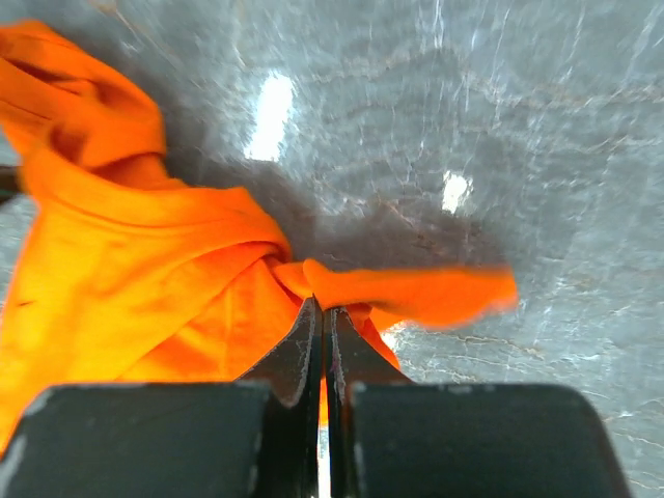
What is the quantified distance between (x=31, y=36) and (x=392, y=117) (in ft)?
0.553

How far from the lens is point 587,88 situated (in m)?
0.163

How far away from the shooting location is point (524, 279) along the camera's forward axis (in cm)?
19.3

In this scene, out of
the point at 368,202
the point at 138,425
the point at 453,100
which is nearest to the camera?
the point at 138,425

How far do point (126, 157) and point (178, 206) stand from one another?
0.128 feet

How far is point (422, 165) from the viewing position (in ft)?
0.607

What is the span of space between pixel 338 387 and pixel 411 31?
0.503ft

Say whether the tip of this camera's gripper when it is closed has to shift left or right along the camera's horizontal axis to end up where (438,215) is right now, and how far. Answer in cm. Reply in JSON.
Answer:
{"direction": "right", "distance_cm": 5.3}

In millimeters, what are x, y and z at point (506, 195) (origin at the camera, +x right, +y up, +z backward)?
(80, 24, -182)

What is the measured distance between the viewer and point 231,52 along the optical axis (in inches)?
7.25

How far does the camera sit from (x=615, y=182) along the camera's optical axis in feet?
0.564

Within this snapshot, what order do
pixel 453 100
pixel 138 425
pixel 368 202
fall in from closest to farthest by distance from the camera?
pixel 138 425 < pixel 453 100 < pixel 368 202

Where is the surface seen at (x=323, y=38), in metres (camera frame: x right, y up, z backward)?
(-0.003, 0.092, -0.175)

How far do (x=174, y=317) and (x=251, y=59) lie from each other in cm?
12.0

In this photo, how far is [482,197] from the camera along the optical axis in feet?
0.605

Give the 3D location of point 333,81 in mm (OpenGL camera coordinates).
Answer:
(2, 75, -180)

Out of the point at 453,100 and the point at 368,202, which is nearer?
the point at 453,100

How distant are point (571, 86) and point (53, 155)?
0.213m

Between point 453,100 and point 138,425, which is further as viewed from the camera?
point 453,100

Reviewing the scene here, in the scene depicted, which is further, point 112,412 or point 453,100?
point 453,100

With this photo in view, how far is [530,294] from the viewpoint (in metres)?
0.195

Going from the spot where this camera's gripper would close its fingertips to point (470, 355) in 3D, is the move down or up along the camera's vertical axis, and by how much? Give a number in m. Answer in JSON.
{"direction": "down", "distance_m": 0.035}

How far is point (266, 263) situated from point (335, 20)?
0.109 m

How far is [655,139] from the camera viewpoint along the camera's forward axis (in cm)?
16.4

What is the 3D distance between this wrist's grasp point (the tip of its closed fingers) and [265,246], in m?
0.046

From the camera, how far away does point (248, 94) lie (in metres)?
0.189

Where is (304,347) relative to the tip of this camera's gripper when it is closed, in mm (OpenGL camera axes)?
(-4, -2, 52)
